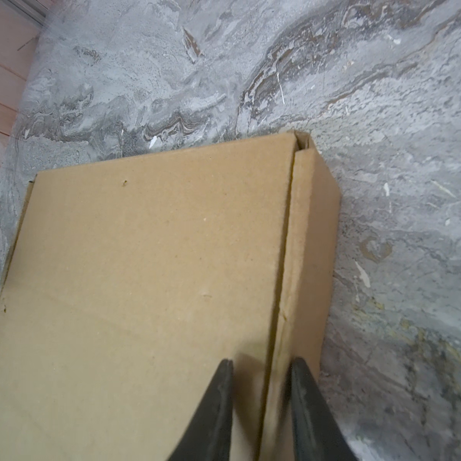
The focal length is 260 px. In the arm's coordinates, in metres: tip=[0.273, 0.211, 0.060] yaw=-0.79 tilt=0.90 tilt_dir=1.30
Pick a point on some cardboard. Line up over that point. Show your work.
Cardboard: at (170, 269)
Going straight down, the gripper lands at: (258, 372)
Gap right in the image ≈ -0.048 m
Gap up in the image ≈ 0.038 m
Image right, in the arm's axes = (cos(yaw), sin(yaw)) = (cos(-0.79), sin(-0.79)) = (0.704, -0.710)
Image up, in the arm's axes = (-sin(yaw), cos(yaw)) = (0.710, 0.704)
Move = gap right · image right + gap up · image up = -0.048 · (0.704, -0.710) + 0.038 · (0.710, 0.704) = (-0.007, 0.061) m
Goal = tip + move = (0.273, 0.211) + (-0.007, 0.061) = (0.266, 0.272) m
Distance to move = √((-0.007)² + 0.061²) = 0.061 m
Lined up before the move (within 0.02 m)? 0.061 ≥ 0.02, so no
